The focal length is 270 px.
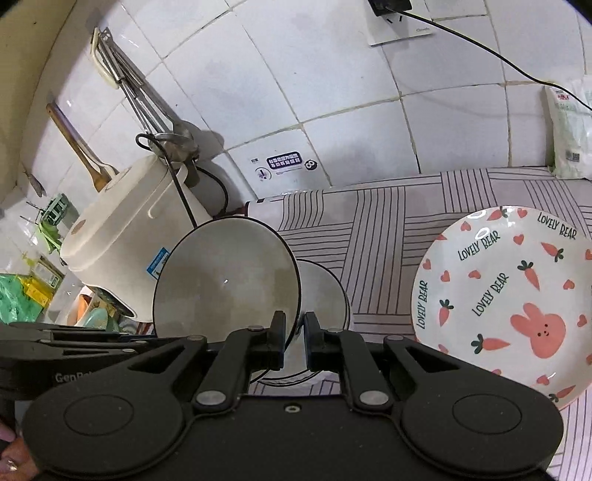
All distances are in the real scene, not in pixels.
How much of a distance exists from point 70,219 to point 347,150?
3.576ft

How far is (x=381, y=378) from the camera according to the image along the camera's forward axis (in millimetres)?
65

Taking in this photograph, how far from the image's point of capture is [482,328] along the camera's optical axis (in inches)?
7.29

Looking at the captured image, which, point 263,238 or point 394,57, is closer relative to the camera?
point 263,238

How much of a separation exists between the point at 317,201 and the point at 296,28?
10.42 inches

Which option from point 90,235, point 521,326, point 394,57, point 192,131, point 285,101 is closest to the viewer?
point 521,326

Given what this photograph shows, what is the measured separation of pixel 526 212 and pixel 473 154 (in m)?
0.16

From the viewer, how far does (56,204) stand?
0.73 meters

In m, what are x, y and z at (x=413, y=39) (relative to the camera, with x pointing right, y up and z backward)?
(0.142, 0.253, -0.225)

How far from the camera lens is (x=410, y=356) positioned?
7.6cm

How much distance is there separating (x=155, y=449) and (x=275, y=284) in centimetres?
13.7

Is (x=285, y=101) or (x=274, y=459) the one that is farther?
(x=285, y=101)

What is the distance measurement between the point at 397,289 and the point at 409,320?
4.0cm

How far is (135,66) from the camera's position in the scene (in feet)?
1.08

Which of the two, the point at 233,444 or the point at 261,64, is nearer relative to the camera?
the point at 233,444

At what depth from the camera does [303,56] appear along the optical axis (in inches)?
11.29

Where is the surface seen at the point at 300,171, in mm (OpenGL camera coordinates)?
(14, 141, -445)

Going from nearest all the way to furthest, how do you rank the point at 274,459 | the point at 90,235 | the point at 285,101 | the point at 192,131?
the point at 274,459 → the point at 90,235 → the point at 285,101 → the point at 192,131

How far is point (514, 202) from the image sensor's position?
25.8 centimetres

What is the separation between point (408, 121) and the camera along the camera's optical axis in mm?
317

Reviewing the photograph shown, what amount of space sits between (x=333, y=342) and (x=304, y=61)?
1.124 feet

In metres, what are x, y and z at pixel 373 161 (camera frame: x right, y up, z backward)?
(0.124, 0.143, -0.388)

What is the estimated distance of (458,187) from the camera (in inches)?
12.48
